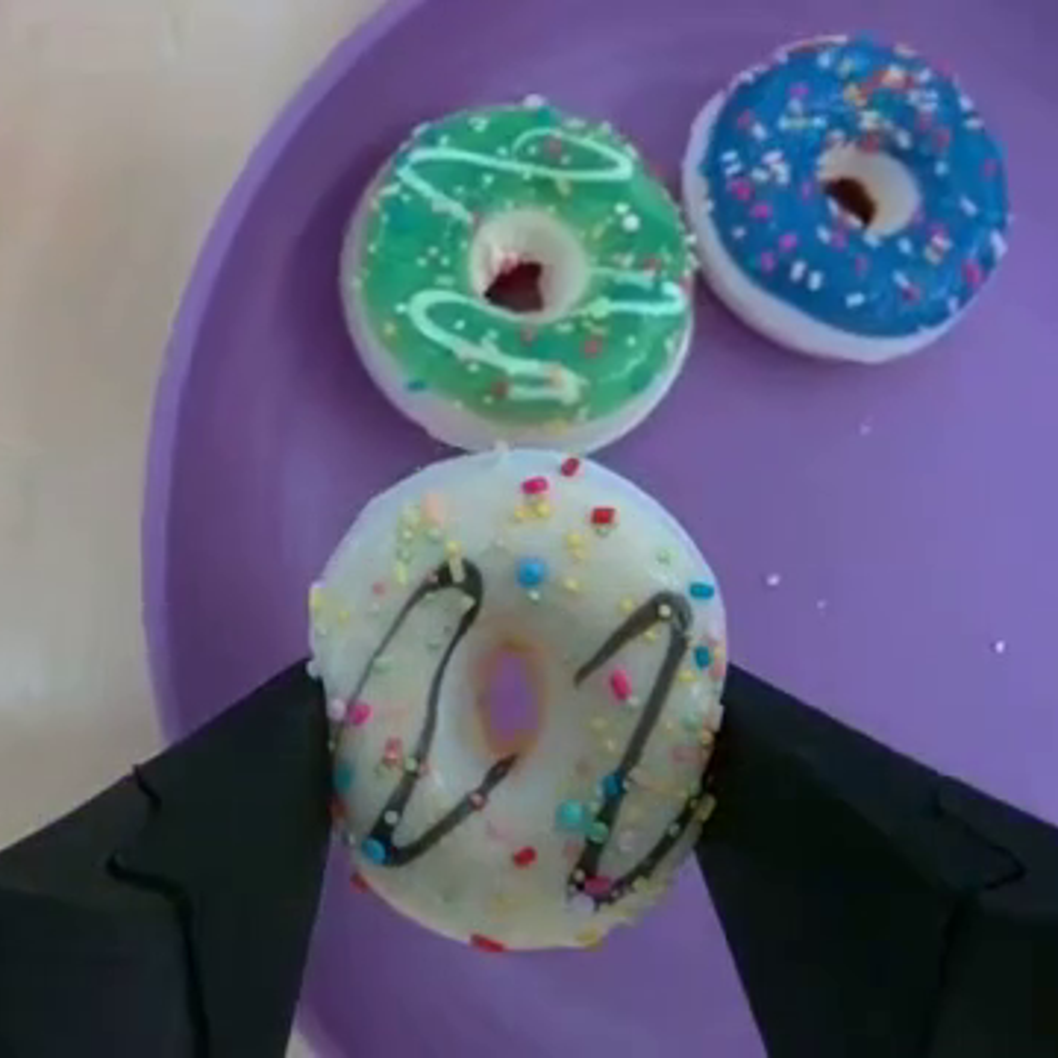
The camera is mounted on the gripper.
Q1. Told to pick the object farther left in the photo, which should the robot choose: the cream donut at pixel (515, 568) or the blue donut at pixel (841, 174)?
A1. The cream donut.

Q2. Suppose the frame were flipped horizontally; would the blue donut at pixel (841, 174) then be rightward of the teal-and-cream donut at pixel (515, 260)?
A2. No.

Q3. Suppose a radar at the camera lens pinged once. Would the echo off the cream donut at pixel (515, 568) arrive before the echo off the blue donut at pixel (841, 174)?
A3. Yes.

Q4. If the items were listed from top to bottom as they appear in the image, would the blue donut at pixel (841, 174) come before the cream donut at pixel (515, 568)?
A4. Yes.

